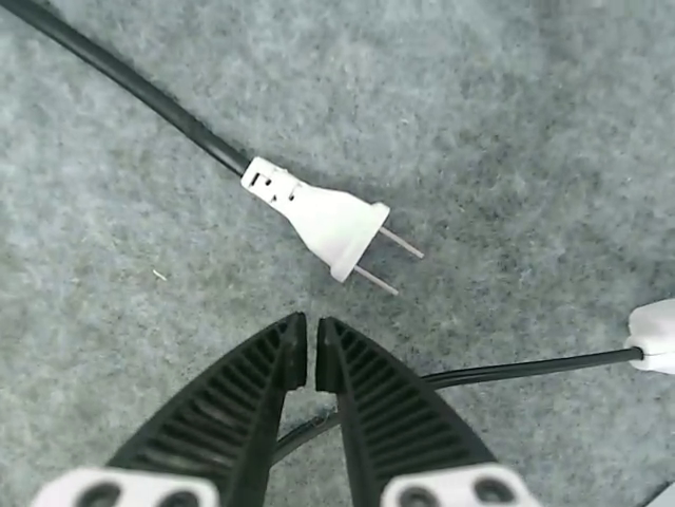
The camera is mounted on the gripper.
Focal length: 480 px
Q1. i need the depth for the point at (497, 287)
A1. About 5.7 inches from the camera.

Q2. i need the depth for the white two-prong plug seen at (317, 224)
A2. About 5.1 inches from the camera.

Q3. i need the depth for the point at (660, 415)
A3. About 6.0 inches from the camera.

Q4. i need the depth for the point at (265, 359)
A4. About 4.4 inches from the camera.

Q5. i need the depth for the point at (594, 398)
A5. About 5.9 inches from the camera.

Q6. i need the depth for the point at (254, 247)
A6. About 5.5 inches from the camera.

